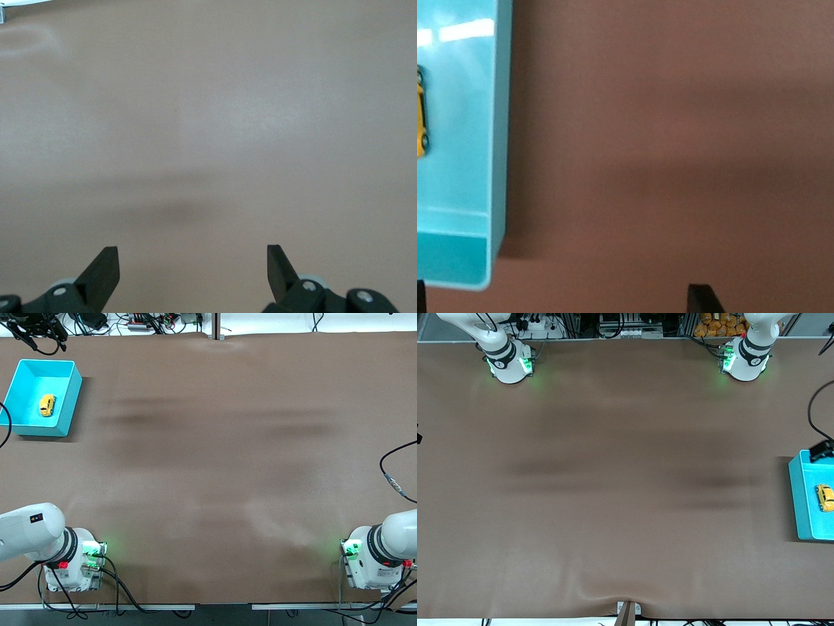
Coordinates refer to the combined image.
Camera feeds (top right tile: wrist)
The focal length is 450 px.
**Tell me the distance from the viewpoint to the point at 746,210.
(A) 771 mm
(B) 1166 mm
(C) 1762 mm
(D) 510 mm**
D

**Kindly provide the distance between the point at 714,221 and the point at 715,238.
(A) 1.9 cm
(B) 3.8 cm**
A

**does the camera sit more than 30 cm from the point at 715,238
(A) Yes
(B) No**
A

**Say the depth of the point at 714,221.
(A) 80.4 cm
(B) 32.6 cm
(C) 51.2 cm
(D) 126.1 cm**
C

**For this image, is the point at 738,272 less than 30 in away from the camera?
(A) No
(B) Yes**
B

